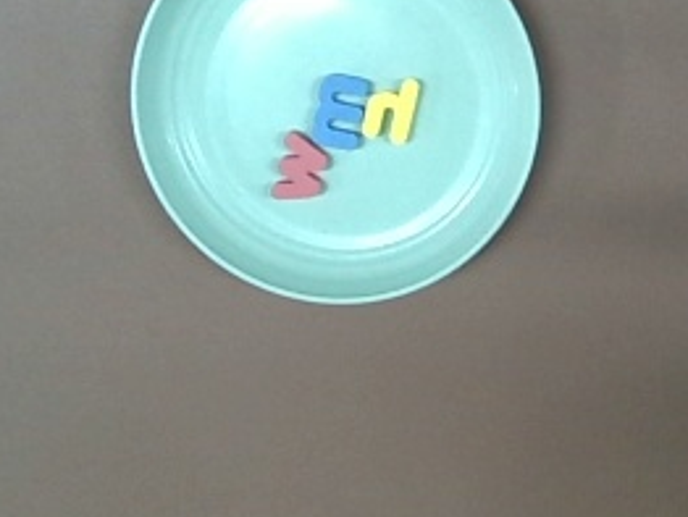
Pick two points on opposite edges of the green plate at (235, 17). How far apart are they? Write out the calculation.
Physical size ≈ 20.0 cm
Edge pixels: (132, 101), (542, 101)
Size in the image = 542 − 132 = 410 px
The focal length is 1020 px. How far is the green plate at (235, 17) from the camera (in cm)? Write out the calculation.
Distance from the camera = focal length × physical size ÷ size in the image = 1020 × 20.0 ÷ 410 = 49.8 cm
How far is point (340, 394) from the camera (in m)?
0.562
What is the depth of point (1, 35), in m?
0.510
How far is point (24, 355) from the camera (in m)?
0.554
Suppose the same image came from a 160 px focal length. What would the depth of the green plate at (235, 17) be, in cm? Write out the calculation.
Distance from the camera = focal length × physical size ÷ size in the image = 160 × 20.0 ÷ 410 = 7.8 cm
